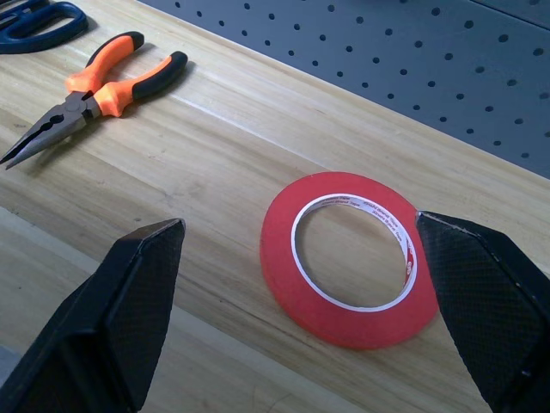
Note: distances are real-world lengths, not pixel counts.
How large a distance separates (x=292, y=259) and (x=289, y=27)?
215mm

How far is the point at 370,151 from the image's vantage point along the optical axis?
0.880 feet

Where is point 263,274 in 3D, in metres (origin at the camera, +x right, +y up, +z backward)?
(-0.004, -0.040, -0.197)

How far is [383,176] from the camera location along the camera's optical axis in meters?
0.255

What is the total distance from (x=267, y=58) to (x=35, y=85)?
0.196 meters

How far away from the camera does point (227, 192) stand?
0.227 metres

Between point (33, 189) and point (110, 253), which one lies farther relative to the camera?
point (33, 189)

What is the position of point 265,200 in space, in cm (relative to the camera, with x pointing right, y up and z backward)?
(-0.3, 0.3, -22.8)

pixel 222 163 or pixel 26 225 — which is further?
pixel 222 163

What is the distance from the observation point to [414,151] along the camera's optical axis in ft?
0.906

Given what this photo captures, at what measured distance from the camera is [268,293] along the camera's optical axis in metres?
0.191

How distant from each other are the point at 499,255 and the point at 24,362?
8.8 cm

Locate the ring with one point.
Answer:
(348, 266)

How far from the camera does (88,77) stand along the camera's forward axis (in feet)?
0.816

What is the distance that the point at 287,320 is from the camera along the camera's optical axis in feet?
0.601

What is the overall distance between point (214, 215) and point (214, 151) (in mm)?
55

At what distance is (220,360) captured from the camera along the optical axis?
0.548 feet

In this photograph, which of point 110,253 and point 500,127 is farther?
point 500,127
